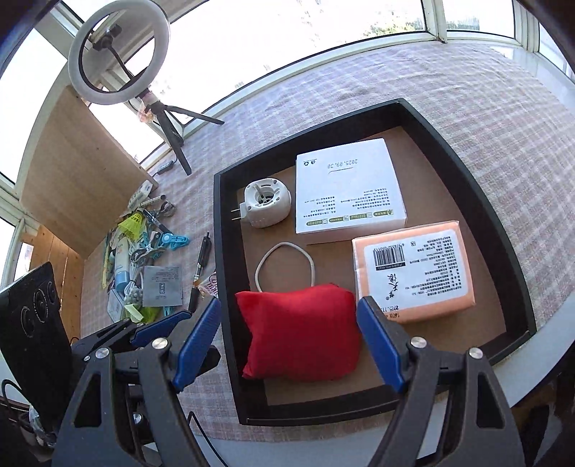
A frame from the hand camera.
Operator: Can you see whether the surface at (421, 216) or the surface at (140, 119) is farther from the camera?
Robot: The surface at (140, 119)
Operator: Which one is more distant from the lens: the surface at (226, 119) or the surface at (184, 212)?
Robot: The surface at (226, 119)
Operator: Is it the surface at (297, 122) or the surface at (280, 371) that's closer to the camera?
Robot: The surface at (280, 371)
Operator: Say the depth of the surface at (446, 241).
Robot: 0.17 metres
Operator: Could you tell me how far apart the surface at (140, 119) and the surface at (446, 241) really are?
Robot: 0.57 metres
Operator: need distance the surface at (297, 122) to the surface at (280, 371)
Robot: 0.40 metres
